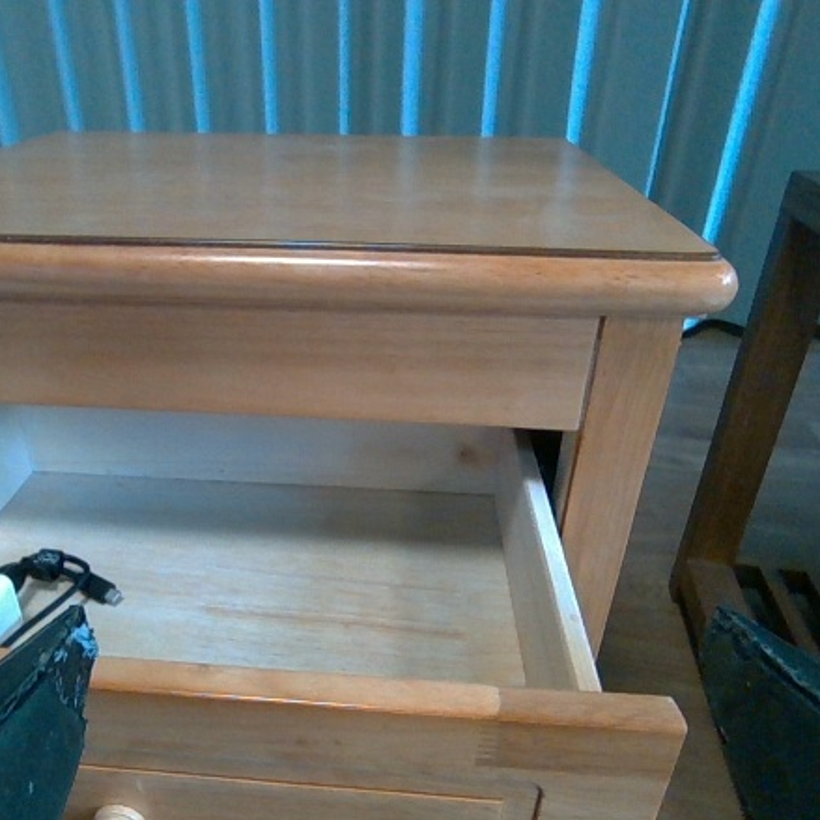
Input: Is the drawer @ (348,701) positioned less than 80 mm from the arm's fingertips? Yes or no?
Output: no
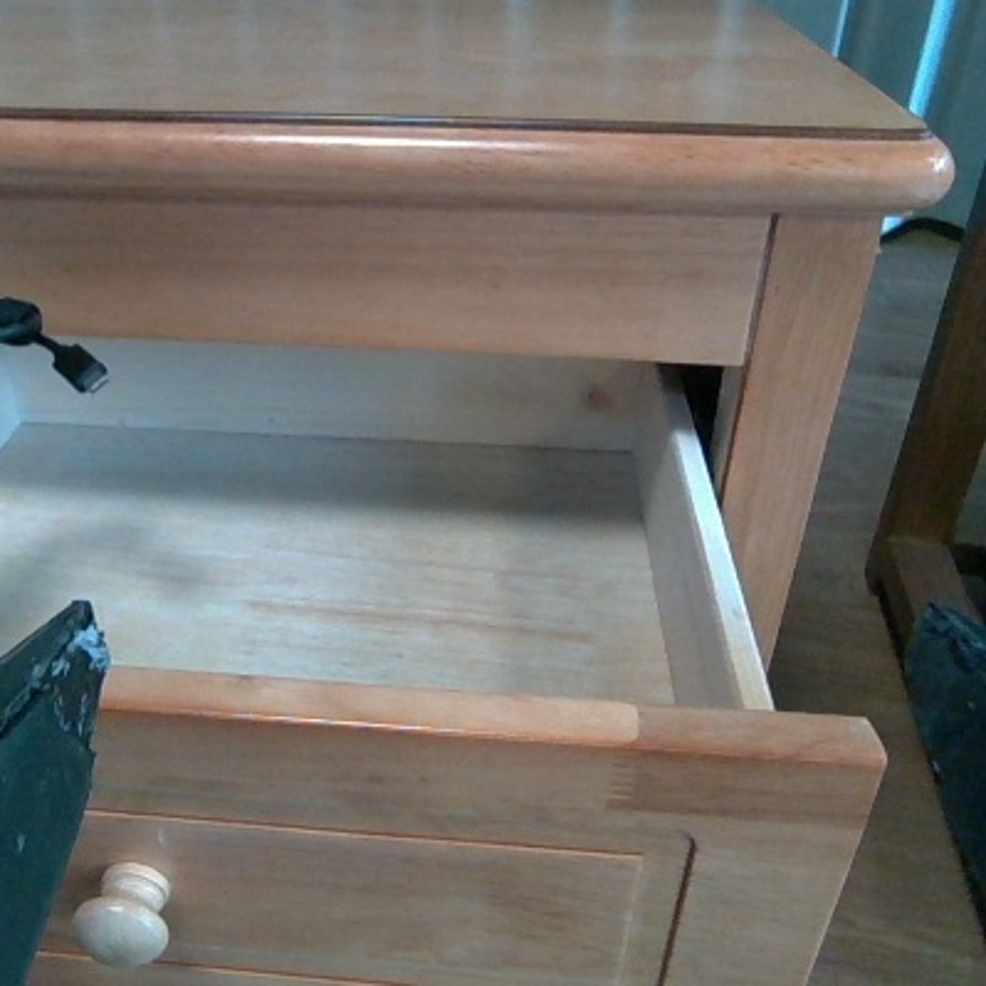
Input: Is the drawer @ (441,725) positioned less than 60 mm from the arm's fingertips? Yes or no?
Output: no
